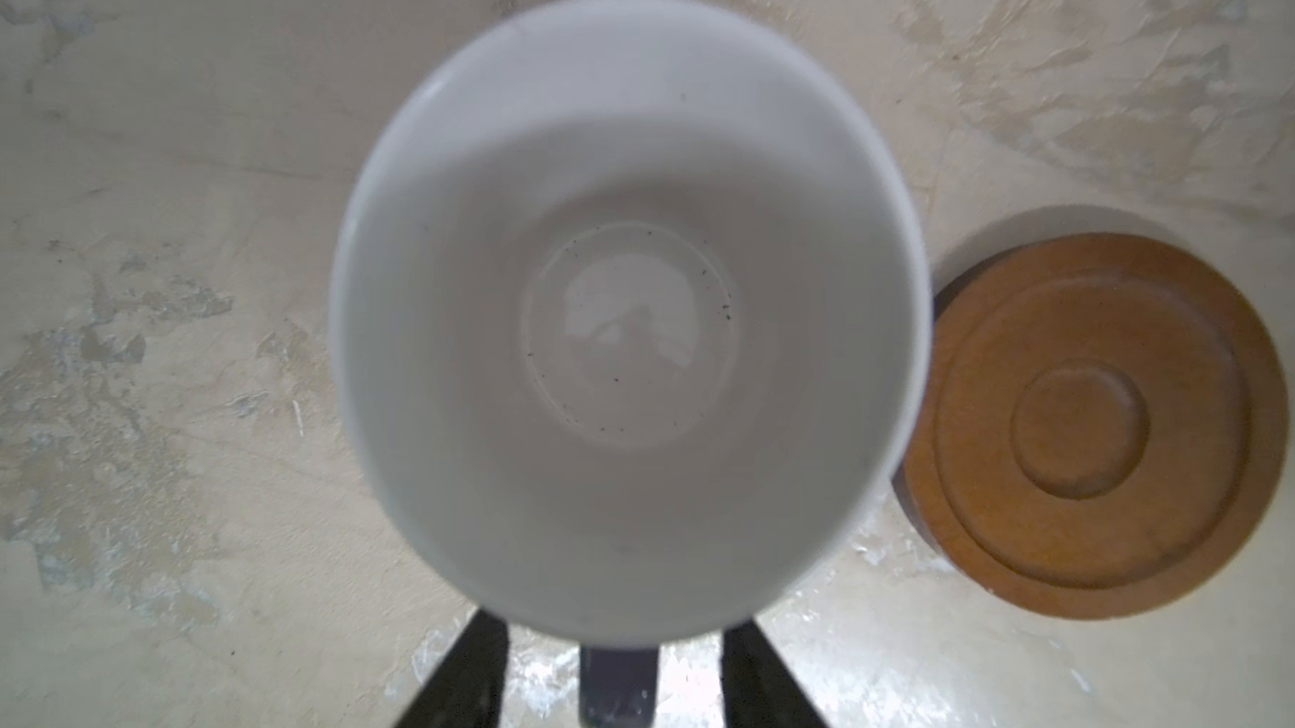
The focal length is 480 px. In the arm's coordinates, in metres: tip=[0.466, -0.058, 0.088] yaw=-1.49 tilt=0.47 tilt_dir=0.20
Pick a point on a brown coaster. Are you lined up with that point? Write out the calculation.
Brown coaster: pixel (1096, 453)
Going straight down, the gripper lands at: (609, 637)
Gap right in the picture: about 0.147 m
Gap up in the picture: about 0.023 m
Picture right, in the arm's axes = (cos(yaw), sin(yaw)) = (cos(-1.49), sin(-1.49)) = (0.081, -0.997)
Picture up, in the arm's axes = (-sin(yaw), cos(yaw)) = (0.997, 0.081)
Move = gap right * picture right + gap up * picture up = 0.147 * (0.081, -0.997) + 0.023 * (0.997, 0.081) = (0.035, -0.145) m
Goal = tip + move = (0.466, -0.058) + (0.035, -0.145) = (0.501, -0.203) m
Distance to move = sqrt(0.035^2 + (-0.145)^2) = 0.149 m
Lined up (within 0.02 m)? 0.149 >= 0.02, so no
